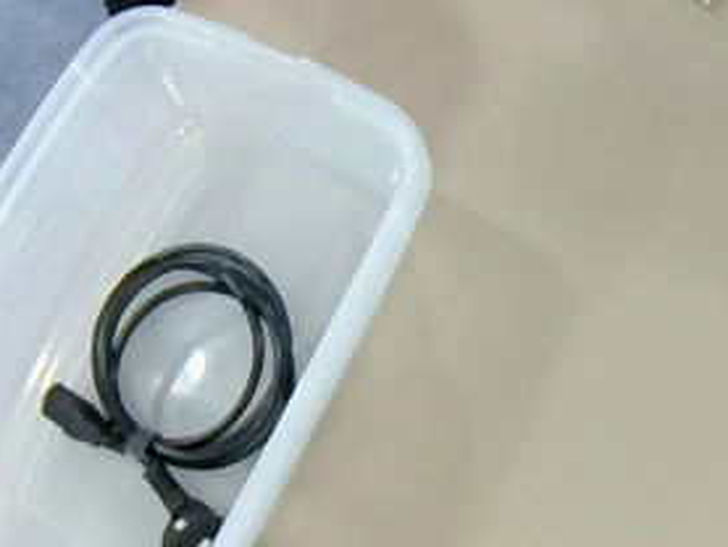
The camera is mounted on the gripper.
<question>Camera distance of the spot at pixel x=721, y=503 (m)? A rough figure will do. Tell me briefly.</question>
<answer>In camera coordinates, the spot at pixel x=721, y=503 has a depth of 0.50 metres.</answer>
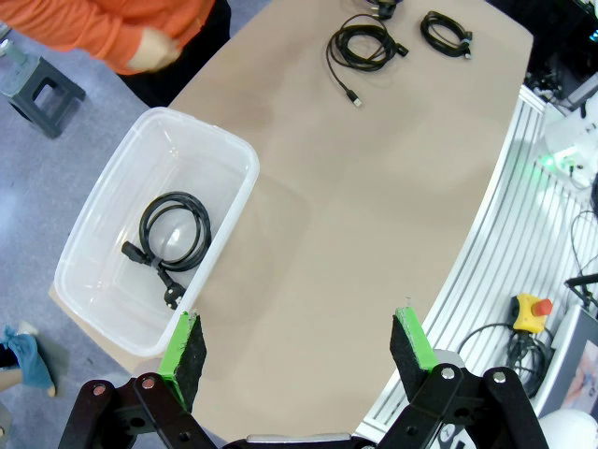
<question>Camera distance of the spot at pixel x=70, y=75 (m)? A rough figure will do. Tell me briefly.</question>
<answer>In camera coordinates, the spot at pixel x=70, y=75 has a depth of 1.63 metres.</answer>
